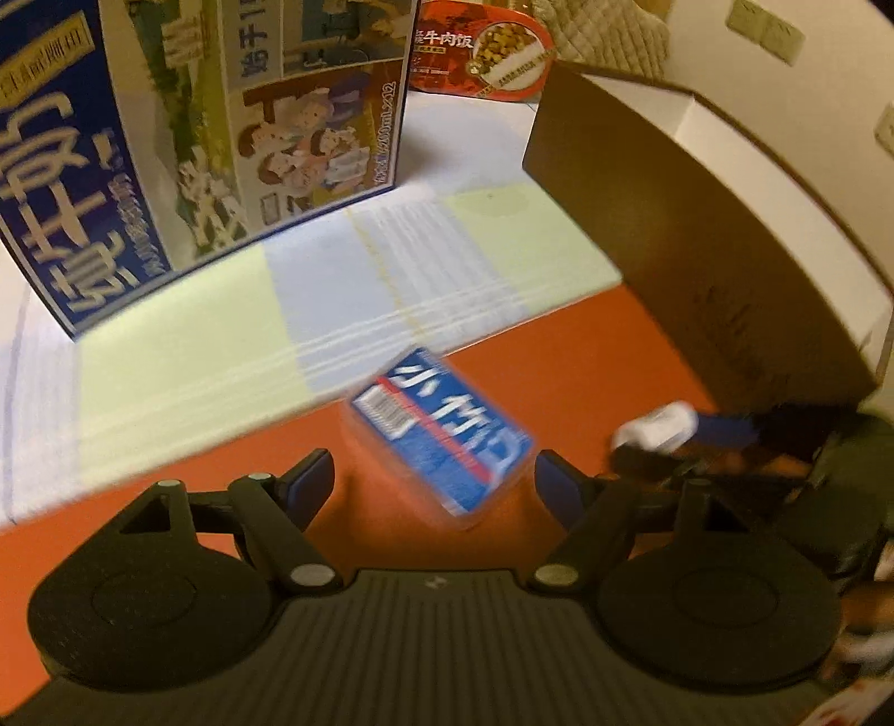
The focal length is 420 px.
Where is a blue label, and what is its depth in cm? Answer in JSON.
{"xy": [445, 432], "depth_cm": 17.6}
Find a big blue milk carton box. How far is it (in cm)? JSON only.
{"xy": [166, 134], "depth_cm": 16.3}
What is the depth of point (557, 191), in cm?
33.8
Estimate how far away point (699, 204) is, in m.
0.213
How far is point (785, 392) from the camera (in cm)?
18.9
